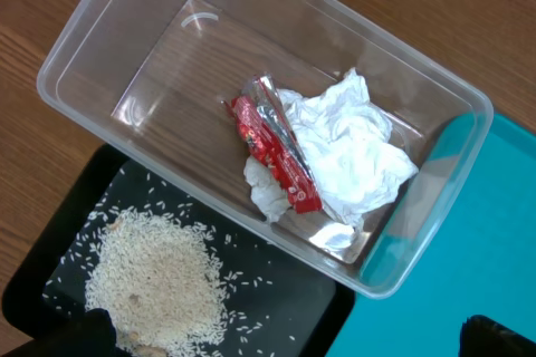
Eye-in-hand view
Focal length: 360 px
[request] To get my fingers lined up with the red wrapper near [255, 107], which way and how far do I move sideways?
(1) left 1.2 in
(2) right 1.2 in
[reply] 1
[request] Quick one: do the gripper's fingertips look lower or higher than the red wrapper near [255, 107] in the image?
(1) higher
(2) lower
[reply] 2
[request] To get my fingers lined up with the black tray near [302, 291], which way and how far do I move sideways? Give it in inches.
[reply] Right 0.5 in
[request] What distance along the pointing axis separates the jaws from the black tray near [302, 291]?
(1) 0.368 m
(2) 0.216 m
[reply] 2
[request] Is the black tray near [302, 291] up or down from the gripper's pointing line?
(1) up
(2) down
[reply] 2
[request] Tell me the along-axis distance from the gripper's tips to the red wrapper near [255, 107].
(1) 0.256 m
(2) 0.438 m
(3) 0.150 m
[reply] 1
